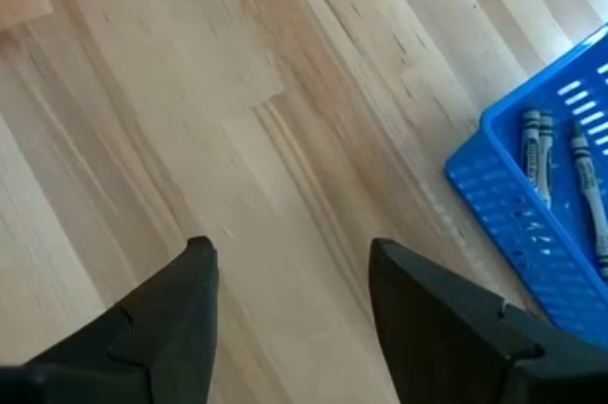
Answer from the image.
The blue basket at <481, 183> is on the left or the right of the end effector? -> Right
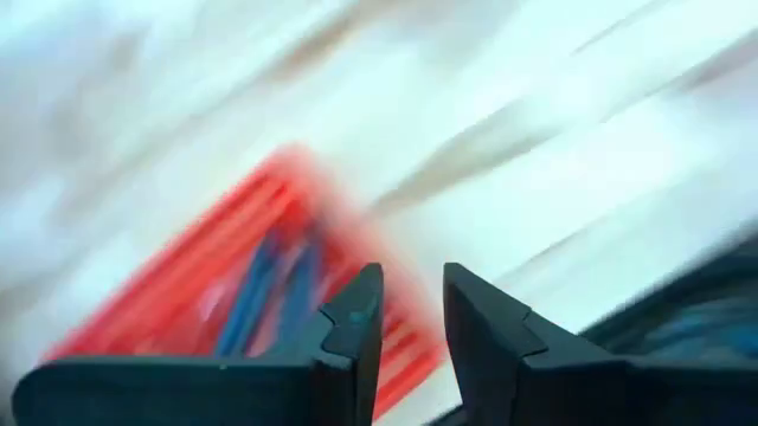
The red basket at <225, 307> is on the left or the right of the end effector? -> Left
